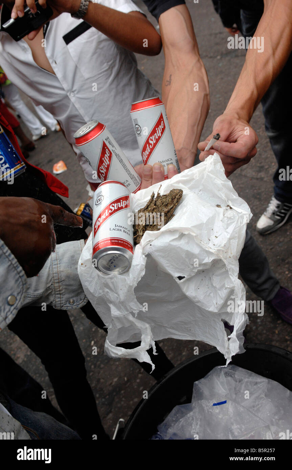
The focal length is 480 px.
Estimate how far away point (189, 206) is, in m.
0.829
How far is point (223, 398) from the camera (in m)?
0.984
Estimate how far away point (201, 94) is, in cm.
111.9
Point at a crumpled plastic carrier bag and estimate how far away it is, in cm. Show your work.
Pixel: (177, 270)
Endpoints: (127, 356), (228, 182)
Size in pixels = √((228 - 127)² + (356 - 182)²) = 201 px
True size ≈ 35.5 cm
Depth = focal length × true size / size in pixels = 480 × 35.5 / 201 = 84.8 cm
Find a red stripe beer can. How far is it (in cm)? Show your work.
Pixel: (112, 228)
Endpoints: (112, 181), (113, 272)
Size in pixels = √((113 - 112)² + (272 - 181)²) = 91 px
True size ≈ 15.2 cm
Depth = focal length × true size / size in pixels = 480 × 15.2 / 91 = 80.2 cm
